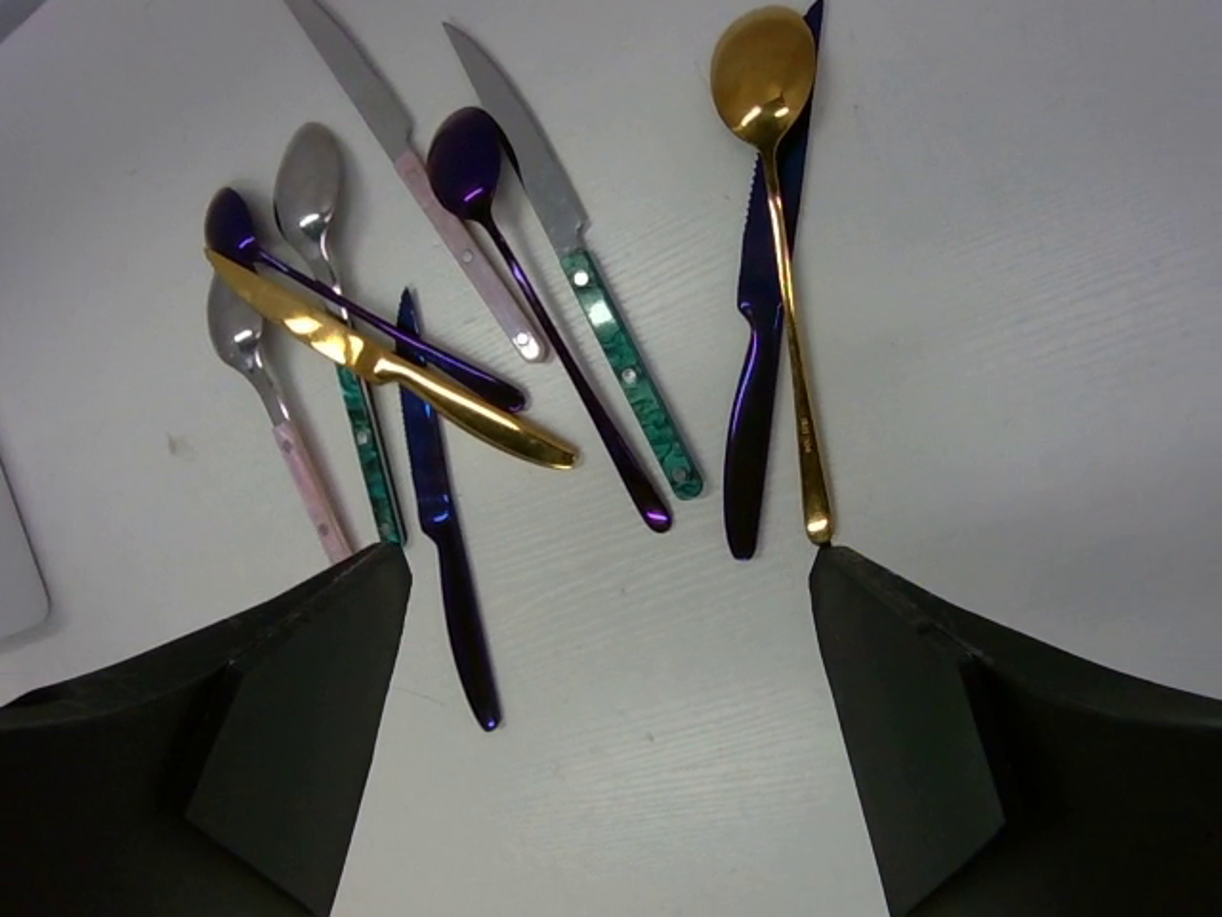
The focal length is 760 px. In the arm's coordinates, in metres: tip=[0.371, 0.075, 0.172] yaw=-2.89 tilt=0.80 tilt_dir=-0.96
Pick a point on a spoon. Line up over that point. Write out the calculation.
Spoon: pixel (464, 153)
Going straight down, the gripper lands at: (753, 461)
Offset right in the image ~ -0.123 m
Offset up in the image ~ 0.131 m
Image right, in the arm's axes = (cos(yaw), sin(yaw)) = (cos(-2.89), sin(-2.89)) = (-0.969, -0.249)
Image up, in the arm's axes = (-sin(yaw), cos(yaw)) = (0.249, -0.969)
Move = offset right * image right + offset up * image up = -0.123 * (-0.969, -0.249) + 0.131 * (0.249, -0.969) = (0.152, -0.096) m
New position = tip + move = (0.371, 0.075) + (0.152, -0.096) = (0.523, -0.021) m
Length of the move = sqrt(0.152**2 + (-0.096)**2) = 0.180 m
Already lined up (within 0.02 m)? 0.180 >= 0.02, so no
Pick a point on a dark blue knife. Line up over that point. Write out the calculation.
Dark blue knife: pixel (749, 438)
Going straight down, the gripper lands at: (753, 461)
Offset right in the image ~ -0.002 m
Offset up in the image ~ 0.010 m
Image right, in the arm's axes = (cos(yaw), sin(yaw)) = (cos(-2.89), sin(-2.89)) = (-0.969, -0.249)
Image up, in the arm's axes = (-sin(yaw), cos(yaw)) = (0.249, -0.969)
Move = offset right * image right + offset up * image up = -0.002 * (-0.969, -0.249) + 0.010 * (0.249, -0.969) = (0.004, -0.009) m
New position = tip + move = (0.371, 0.075) + (0.004, -0.009) = (0.375, 0.066) m
Length of the move = sqrt(0.004**2 + (-0.009)**2) = 0.010 m
Already lined up (within 0.02 m)? 0.010 < 0.02, so yes
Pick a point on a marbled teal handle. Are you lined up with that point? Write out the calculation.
Marbled teal handle: pixel (613, 335)
Going straight down, the gripper lands at: (753, 461)
Offset right in the image ~ -0.058 m
Offset up in the image ~ 0.052 m
Image right, in the arm's axes = (cos(yaw), sin(yaw)) = (cos(-2.89), sin(-2.89)) = (-0.969, -0.249)
Image up, in the arm's axes = (-sin(yaw), cos(yaw)) = (0.249, -0.969)
Move = offset right * image right + offset up * image up = -0.058 * (-0.969, -0.249) + 0.052 * (0.249, -0.969) = (0.069, -0.036) m
New position = tip + move = (0.371, 0.075) + (0.069, -0.036) = (0.440, 0.039) m
Length of the move = sqrt(0.069**2 + (-0.036)**2) = 0.078 m
Lined up (within 0.02 m)? 0.078 >= 0.02, so no
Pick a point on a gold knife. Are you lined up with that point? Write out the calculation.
Gold knife: pixel (506, 430)
Going straight down, the gripper lands at: (753, 461)
Offset right in the image ~ -0.110 m
Offset up in the image ~ 0.011 m
Image right, in the arm's axes = (cos(yaw), sin(yaw)) = (cos(-2.89), sin(-2.89)) = (-0.969, -0.249)
Image up, in the arm's axes = (-sin(yaw), cos(yaw)) = (0.249, -0.969)
Move = offset right * image right + offset up * image up = -0.110 * (-0.969, -0.249) + 0.011 * (0.249, -0.969) = (0.109, 0.017) m
New position = tip + move = (0.371, 0.075) + (0.109, 0.017) = (0.480, 0.092) m
Length of the move = sqrt(0.109**2 + 0.017**2) = 0.110 m
Lined up (within 0.02 m)? 0.110 >= 0.02, so no
